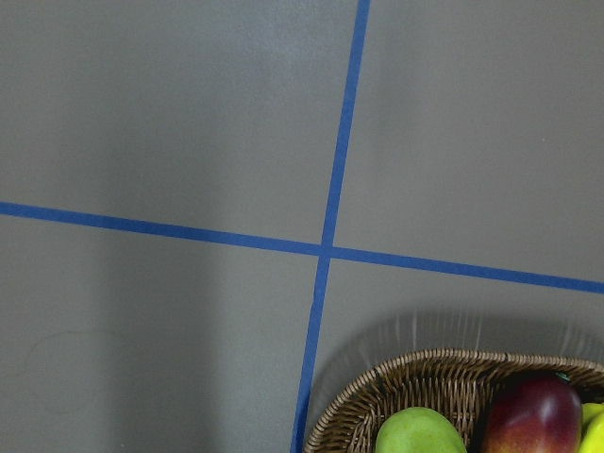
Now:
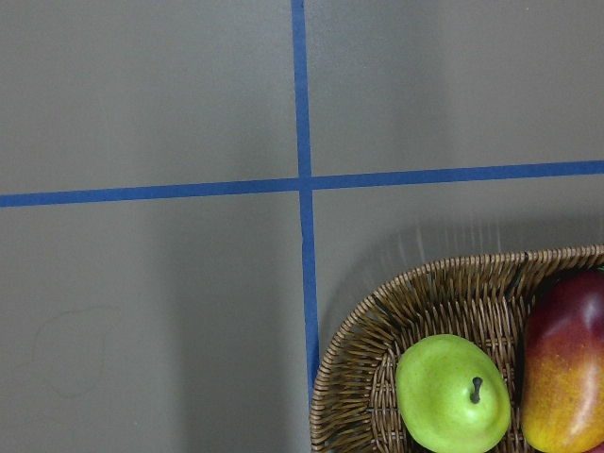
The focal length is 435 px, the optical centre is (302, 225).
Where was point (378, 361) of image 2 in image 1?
[361, 419]
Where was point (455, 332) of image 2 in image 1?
[429, 403]
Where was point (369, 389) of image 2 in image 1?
[348, 442]
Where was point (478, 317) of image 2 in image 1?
[451, 393]
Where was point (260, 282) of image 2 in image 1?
[267, 333]
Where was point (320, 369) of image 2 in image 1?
[315, 426]
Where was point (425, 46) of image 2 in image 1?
[453, 151]
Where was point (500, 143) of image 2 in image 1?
[497, 249]
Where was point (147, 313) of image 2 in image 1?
[153, 345]
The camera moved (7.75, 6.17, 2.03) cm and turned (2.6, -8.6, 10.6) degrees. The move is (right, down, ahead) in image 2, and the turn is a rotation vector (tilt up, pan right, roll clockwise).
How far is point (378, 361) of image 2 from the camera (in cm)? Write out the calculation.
In image 1: (361, 419)
Lens distortion: small
Without the rotation = (361, 419) rotated by (-2.6, 8.6, -10.6) degrees = (470, 430)
Parallax in x = 470 - 378 = 92 px
Pixels from centre = 470 - 302 = 168 px
Depth = (focal length * move right - pixels from centre * move ahead) / parallax = (435 * 7.75 - 168 * 2.03) / 92 = (3371.25 - 341.04) / 92 = 3030.21 / 92 = 32.9 cm
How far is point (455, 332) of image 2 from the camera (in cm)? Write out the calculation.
In image 1: (429, 403)
Lens distortion: small
Without the rotation = (429, 403) rotated by (-2.6, 8.6, -10.6) degrees = (543, 404)
Parallax in x = 543 - 455 = 88 px
Pixels from centre = 543 - 302 = 241 px
Depth = (focal length * move right - pixels from centre * move ahead) / parallax = (435 * 7.75 - 241 * 2.03) / 88 = (3371.25 - 489.23) / 88 = 2882.02 / 88 = 32.8 cm
